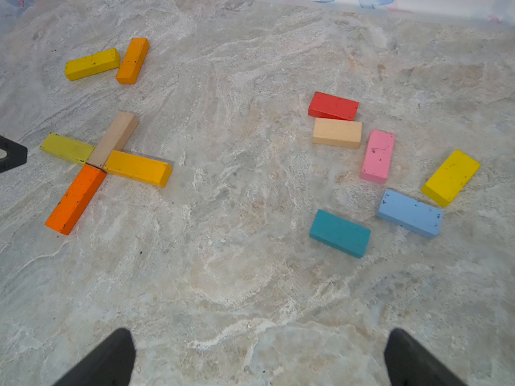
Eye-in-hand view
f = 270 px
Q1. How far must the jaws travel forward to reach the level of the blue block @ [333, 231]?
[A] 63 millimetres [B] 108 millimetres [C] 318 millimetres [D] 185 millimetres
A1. D

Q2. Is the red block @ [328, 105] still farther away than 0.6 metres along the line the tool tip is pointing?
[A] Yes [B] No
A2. B

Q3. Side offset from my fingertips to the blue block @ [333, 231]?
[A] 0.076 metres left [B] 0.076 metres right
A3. B

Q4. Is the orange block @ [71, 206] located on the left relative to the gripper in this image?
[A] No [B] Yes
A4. B

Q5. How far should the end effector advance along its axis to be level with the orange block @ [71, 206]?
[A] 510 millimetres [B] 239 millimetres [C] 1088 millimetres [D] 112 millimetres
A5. B

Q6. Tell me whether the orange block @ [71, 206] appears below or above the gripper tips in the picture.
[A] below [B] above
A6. B

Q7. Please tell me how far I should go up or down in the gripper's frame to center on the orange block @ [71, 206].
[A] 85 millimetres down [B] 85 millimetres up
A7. A

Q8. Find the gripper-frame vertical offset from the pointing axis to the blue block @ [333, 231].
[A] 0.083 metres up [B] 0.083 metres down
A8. B

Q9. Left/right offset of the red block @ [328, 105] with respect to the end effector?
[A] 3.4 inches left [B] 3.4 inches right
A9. B

